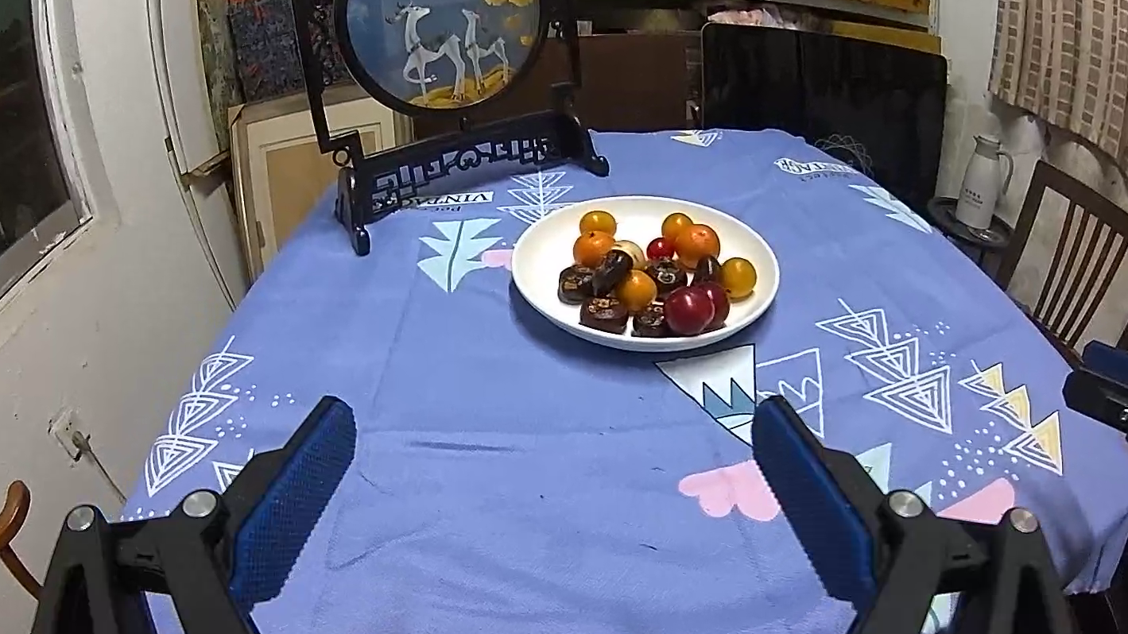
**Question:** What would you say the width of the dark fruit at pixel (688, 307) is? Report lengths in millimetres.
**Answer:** 38 millimetres

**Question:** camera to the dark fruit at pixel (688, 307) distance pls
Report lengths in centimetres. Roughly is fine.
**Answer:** 36 centimetres

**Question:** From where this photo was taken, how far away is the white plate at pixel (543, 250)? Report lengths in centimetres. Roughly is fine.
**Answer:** 50 centimetres

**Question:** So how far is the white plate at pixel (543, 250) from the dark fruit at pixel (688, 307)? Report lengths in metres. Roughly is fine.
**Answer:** 0.19 metres

